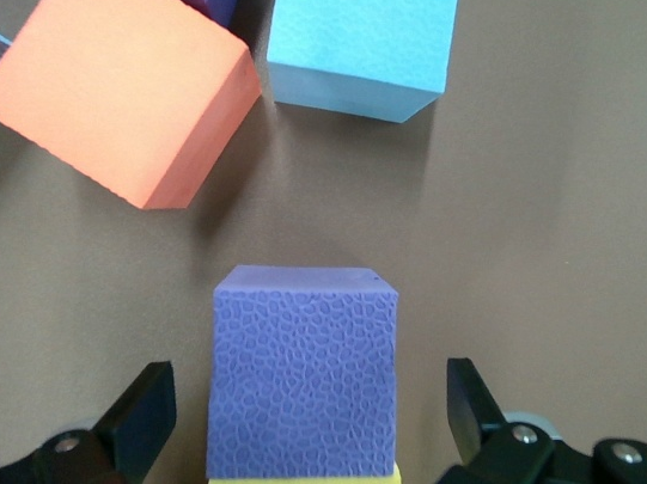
If every pixel's x is replaced by image width minus x, does the orange block at [118, 78] then sit to the right or left of the blue block at [303, 406]?
1) right
2) left
1
Approaching the blue block at [303, 406] to sweep it apart from the orange block at [118, 78]: come at it from the left or right, in camera terms?
1) right
2) left
2
